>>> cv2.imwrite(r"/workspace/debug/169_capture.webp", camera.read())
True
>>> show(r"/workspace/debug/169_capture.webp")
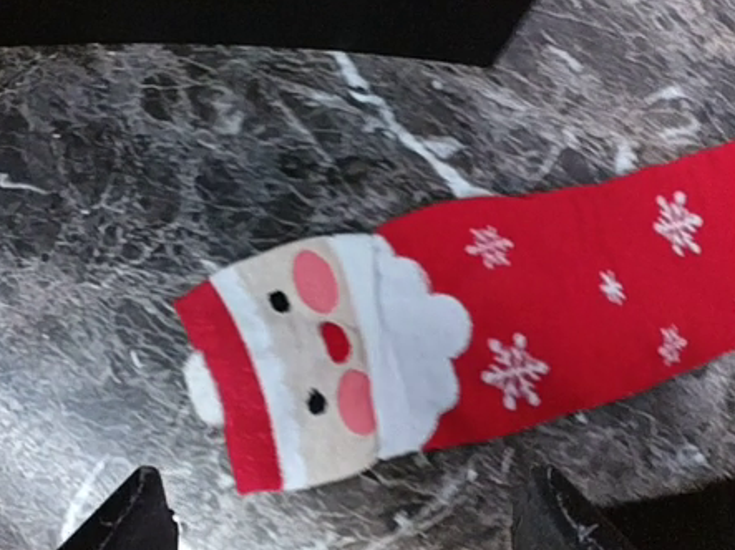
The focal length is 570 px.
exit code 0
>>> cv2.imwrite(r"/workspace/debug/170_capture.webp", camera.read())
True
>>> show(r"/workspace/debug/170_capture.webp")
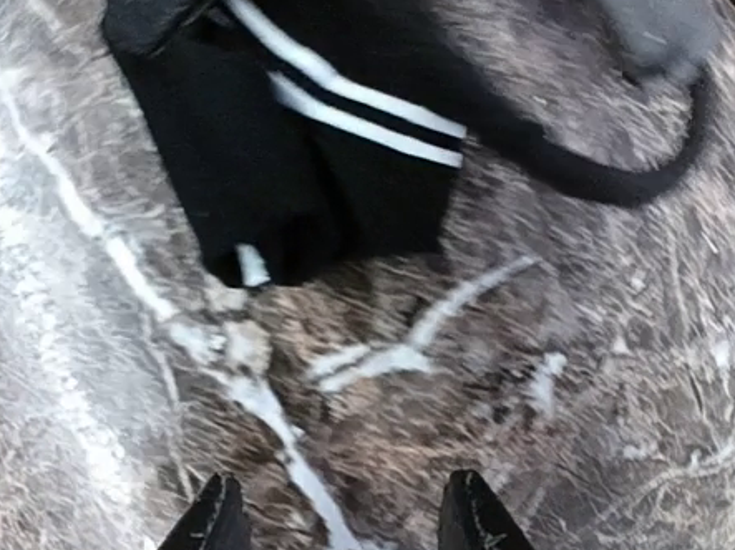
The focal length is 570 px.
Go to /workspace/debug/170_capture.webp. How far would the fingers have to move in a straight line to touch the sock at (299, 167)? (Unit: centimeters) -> 8.3 centimeters
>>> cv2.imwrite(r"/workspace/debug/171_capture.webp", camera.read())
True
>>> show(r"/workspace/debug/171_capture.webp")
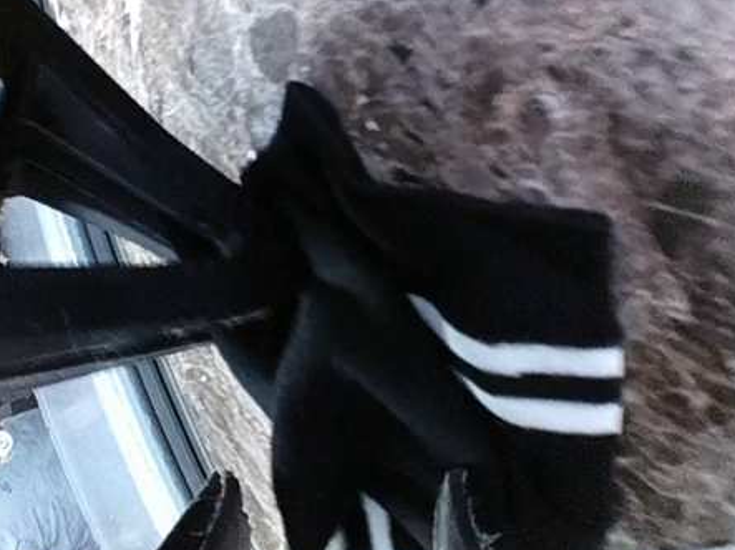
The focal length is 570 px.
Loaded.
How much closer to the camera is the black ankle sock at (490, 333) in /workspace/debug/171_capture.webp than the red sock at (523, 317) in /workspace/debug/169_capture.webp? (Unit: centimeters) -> 9.5 centimeters
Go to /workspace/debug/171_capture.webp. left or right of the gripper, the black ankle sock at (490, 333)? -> Right
